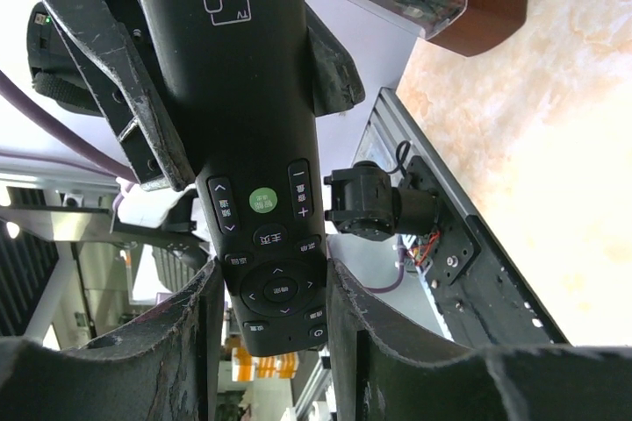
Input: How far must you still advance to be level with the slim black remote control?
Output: about 0.5 inches
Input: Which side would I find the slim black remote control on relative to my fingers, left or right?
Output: left
